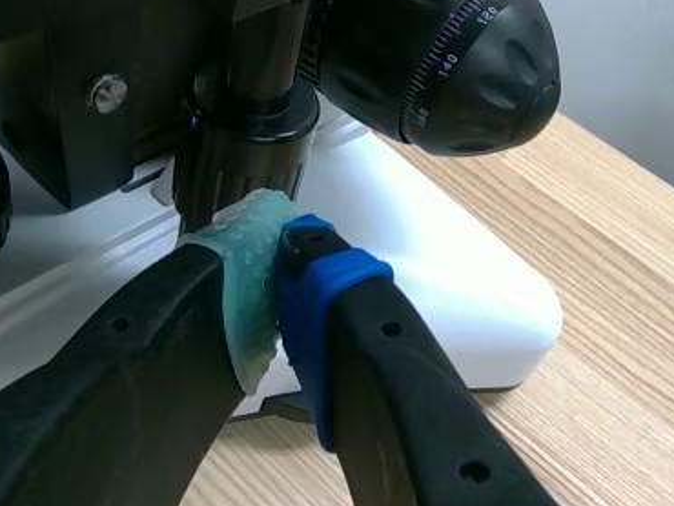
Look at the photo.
Prompt: camera to the point at <2, 346> longer than camera to the point at <647, 75>?
a: Yes
b: No
Response: b

Prompt: What's farther from the viewpoint: the point at <350, 304> or the point at <589, 392>?
a: the point at <589, 392>
b: the point at <350, 304>
Response: a

Prompt: From the camera's viewpoint, is the point at <126, 323> closer in than the point at <148, 159>?
a: Yes
b: No
Response: a

Prompt: What distance separates the point at <623, 17> from the camera?
a: 51.6cm
b: 112.0cm
c: 76.0cm
d: 165.0cm
Response: b

Prompt: Can you estimate how far the point at <2, 346> is from the point at <647, 75>?
a: 69.7cm
b: 121.2cm
c: 23.1cm
d: 40.1cm
Response: b

Prompt: how far between the point at <148, 159> and the point at <623, 17>
a: 111.1cm
b: 159.1cm
Response: a

